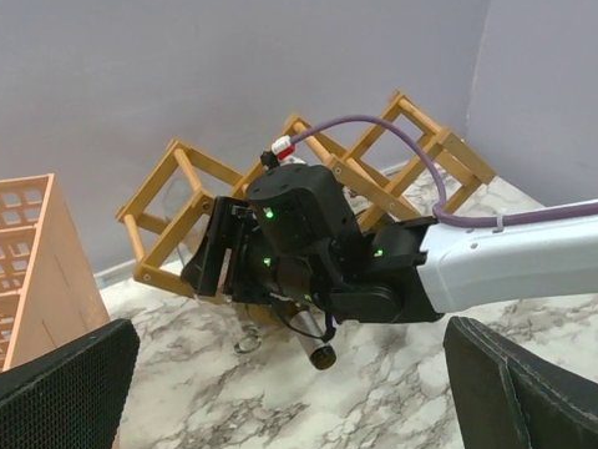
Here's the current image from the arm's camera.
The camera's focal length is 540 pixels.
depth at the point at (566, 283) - 35.1 centimetres
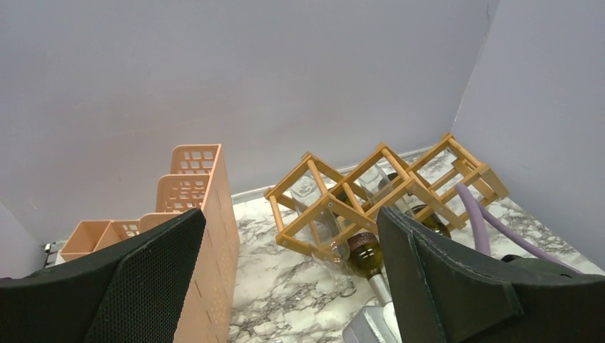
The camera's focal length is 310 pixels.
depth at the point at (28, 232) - 67.0 centimetres
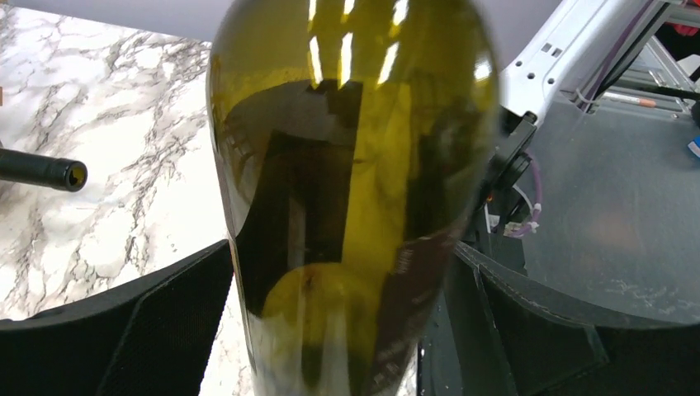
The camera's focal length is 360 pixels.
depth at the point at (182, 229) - 38.9 centimetres
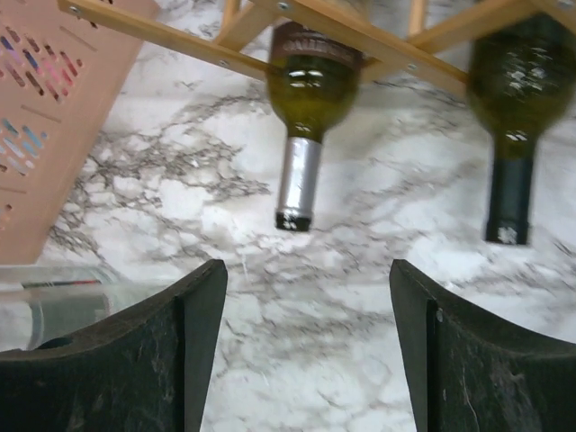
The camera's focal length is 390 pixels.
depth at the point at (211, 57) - 32.1 centimetres
